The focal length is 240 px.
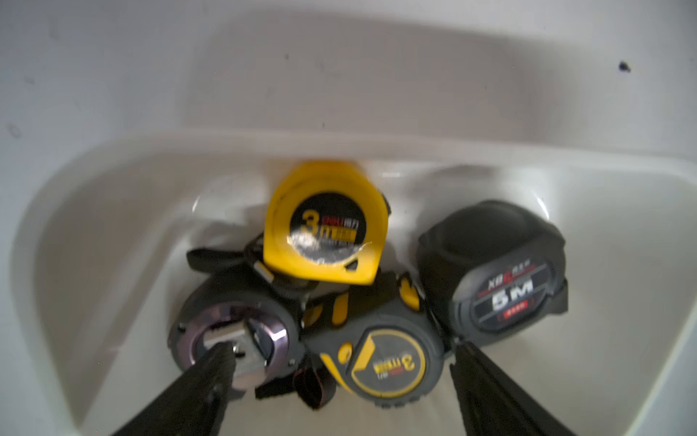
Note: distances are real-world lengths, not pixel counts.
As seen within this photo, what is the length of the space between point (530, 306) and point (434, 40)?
13.0 cm

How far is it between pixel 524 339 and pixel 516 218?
0.342ft

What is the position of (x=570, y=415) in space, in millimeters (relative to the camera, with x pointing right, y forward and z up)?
(124, 134, -104)

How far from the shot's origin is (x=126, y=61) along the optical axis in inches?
4.26

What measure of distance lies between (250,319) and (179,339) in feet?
0.106

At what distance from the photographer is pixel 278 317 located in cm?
11.3

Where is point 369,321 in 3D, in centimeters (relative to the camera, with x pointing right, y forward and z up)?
(1.1, 11.3, -4.7)

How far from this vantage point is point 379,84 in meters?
0.124

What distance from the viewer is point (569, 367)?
143mm

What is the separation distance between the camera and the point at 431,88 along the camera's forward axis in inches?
5.03

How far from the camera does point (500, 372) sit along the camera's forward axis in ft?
0.249

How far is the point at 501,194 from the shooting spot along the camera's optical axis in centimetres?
14.9

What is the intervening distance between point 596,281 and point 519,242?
0.077 meters

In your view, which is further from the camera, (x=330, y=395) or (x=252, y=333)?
(x=330, y=395)

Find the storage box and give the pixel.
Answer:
(95, 197)

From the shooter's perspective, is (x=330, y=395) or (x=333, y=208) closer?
(x=333, y=208)

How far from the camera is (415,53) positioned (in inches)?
4.81
